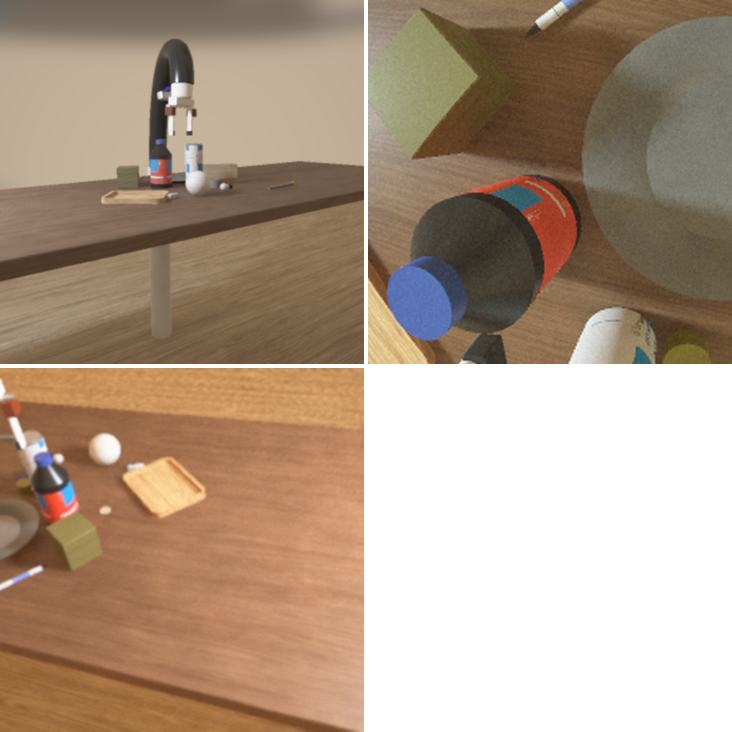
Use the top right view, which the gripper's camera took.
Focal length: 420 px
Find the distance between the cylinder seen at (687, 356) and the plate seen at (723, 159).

About 0.13 m

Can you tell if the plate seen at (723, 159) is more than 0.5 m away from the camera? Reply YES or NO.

NO

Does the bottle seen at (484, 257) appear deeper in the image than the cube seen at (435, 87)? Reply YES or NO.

NO

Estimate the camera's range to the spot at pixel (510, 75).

About 0.29 m

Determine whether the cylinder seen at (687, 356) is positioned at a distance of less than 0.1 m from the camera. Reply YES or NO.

NO

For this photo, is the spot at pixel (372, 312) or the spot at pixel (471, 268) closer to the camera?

The spot at pixel (471, 268)

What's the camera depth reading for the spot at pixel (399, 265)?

About 0.33 m

